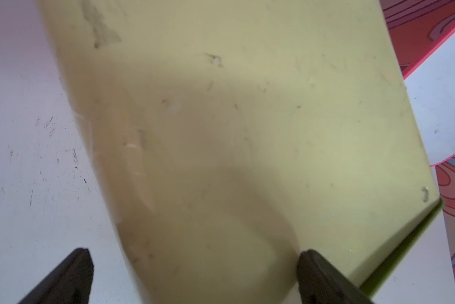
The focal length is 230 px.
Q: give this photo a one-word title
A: panel
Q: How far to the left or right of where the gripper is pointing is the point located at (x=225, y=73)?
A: Best guess: 1.1 cm right.
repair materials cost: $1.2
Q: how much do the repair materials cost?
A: $1.2
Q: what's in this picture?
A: a close-up of a smudged, pale yellow flat panel next to a white surface, with a red patterned area at the right and dark gripper tips at the bottom.
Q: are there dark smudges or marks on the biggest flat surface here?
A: yes, several
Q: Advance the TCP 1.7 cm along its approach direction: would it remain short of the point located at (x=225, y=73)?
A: Yes.
